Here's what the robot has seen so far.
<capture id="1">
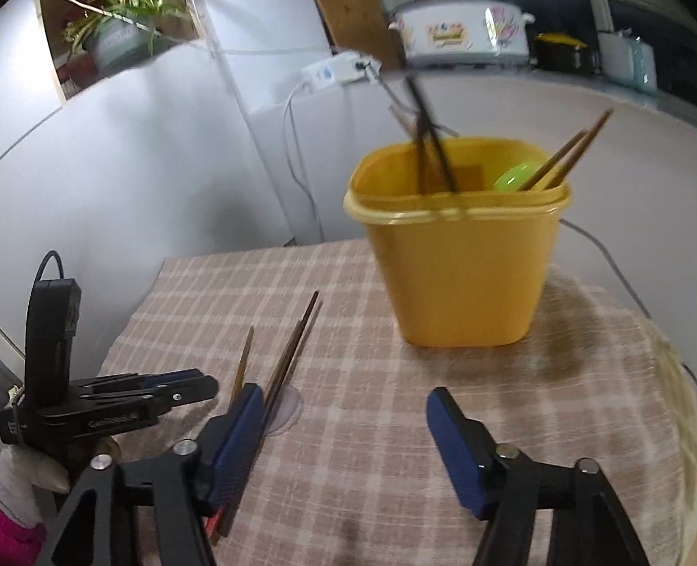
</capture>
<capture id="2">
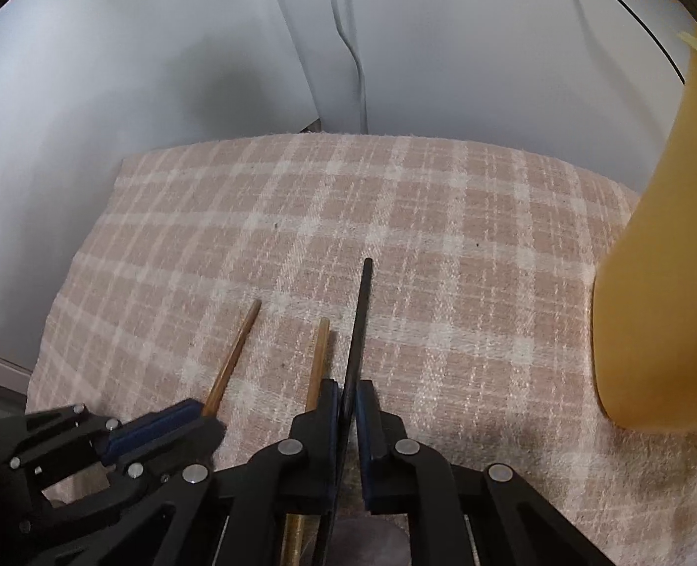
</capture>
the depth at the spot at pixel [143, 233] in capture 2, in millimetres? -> 203
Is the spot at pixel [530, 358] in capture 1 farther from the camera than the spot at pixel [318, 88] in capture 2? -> no
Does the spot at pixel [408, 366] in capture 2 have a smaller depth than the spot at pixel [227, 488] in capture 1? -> no
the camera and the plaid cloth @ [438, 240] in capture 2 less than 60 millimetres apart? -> no
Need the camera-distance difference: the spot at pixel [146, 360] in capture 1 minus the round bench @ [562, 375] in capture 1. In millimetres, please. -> 138
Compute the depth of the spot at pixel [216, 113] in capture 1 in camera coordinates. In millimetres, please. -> 484
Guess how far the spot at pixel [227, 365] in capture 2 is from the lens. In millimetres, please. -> 137
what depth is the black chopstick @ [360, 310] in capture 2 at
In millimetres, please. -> 138
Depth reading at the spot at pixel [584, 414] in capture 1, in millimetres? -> 151
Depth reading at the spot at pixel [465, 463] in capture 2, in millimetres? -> 99
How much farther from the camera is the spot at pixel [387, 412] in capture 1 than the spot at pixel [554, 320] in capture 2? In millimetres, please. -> 94
